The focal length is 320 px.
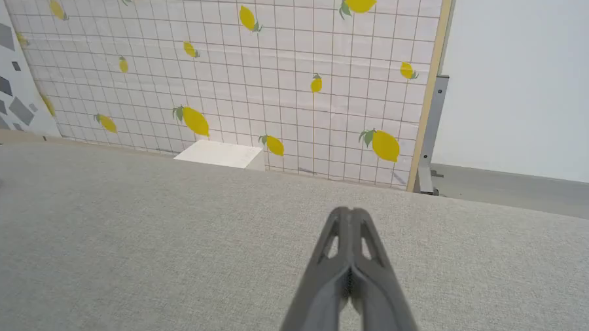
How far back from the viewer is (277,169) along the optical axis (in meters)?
1.030

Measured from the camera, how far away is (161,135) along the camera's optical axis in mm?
1129

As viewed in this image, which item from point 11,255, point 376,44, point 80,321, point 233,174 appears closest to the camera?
point 80,321

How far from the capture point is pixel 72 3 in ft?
3.259

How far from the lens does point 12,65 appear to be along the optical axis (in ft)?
3.839

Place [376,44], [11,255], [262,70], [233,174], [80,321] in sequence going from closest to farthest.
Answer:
[80,321] < [11,255] < [233,174] < [376,44] < [262,70]

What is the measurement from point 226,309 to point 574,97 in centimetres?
107.7

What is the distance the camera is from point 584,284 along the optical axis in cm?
26.4

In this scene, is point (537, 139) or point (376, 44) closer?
point (376, 44)

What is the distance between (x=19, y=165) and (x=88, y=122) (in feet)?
2.604

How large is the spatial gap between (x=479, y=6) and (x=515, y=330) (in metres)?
0.875

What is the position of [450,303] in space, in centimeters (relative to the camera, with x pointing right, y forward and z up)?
(12.7, 24.3, -11.3)

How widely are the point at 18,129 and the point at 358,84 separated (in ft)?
4.277

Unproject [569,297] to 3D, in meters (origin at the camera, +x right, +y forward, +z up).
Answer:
(0.246, 0.249, -0.118)

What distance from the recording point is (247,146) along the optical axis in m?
1.040

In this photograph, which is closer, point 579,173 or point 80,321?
point 80,321

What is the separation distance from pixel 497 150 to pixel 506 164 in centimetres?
6.2

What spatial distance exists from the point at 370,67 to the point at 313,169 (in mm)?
347

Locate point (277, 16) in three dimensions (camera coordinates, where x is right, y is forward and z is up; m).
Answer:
(-0.041, 0.830, 0.369)

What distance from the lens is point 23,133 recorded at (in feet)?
4.365

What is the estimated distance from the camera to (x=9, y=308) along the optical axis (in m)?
0.259

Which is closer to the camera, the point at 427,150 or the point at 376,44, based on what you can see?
the point at 376,44

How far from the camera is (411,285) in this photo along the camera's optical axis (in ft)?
0.854
